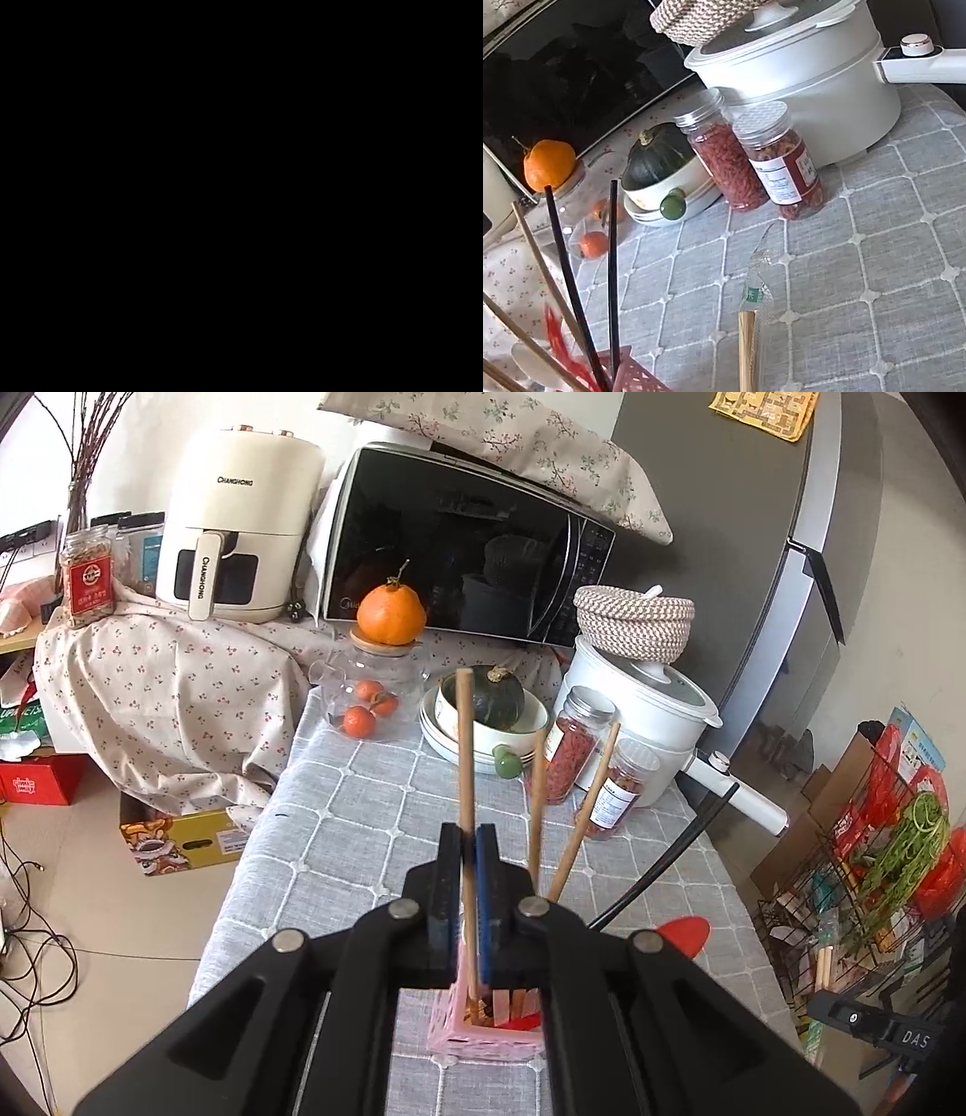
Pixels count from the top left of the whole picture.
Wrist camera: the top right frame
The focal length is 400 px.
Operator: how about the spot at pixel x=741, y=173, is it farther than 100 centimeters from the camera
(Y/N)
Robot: N.
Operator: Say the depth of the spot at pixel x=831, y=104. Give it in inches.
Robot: It's roughly 16 inches from the lens.
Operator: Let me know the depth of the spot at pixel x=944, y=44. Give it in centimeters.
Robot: Around 49 centimeters.
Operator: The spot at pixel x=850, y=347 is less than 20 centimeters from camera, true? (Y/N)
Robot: N.
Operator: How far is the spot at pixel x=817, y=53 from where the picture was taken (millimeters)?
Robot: Depth: 381 millimeters.
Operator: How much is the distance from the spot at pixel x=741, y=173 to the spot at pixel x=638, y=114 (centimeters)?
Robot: Straight line: 29 centimeters.
